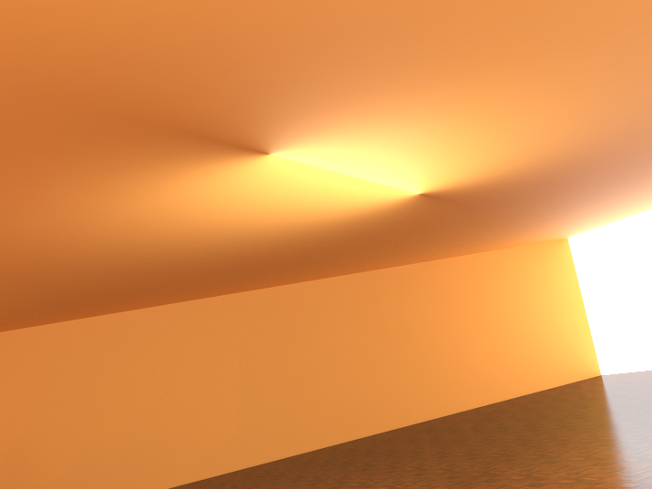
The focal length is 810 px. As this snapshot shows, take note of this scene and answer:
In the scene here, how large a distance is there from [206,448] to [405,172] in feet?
14.6

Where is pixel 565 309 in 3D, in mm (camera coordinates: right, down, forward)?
(2898, 780, 9646)

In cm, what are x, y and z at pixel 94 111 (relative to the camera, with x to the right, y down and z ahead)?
(-71, -41, 252)

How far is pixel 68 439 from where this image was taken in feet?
24.0

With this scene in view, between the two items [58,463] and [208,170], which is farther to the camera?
[58,463]

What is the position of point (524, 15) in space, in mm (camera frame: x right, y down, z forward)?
(603, -694, 2459)

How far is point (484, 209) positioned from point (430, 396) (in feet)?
10.5

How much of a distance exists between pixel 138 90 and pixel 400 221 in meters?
3.62

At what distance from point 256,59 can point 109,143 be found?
74 cm

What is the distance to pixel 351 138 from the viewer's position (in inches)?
135

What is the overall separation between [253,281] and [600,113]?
429 cm

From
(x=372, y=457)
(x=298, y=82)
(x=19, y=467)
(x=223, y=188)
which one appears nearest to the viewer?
(x=298, y=82)

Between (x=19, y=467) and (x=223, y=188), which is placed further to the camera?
(x=19, y=467)

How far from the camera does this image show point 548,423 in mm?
6230

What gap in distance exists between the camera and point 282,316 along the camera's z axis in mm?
8307

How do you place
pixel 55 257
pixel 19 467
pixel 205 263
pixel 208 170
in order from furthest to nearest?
pixel 19 467 → pixel 205 263 → pixel 55 257 → pixel 208 170

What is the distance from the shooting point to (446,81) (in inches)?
115

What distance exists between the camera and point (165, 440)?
300 inches

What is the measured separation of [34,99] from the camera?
233 centimetres

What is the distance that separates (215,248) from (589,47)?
3052 millimetres

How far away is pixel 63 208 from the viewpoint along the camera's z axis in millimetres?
3554

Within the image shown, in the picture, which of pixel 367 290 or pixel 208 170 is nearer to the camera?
pixel 208 170

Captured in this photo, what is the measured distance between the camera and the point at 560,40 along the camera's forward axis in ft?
9.01
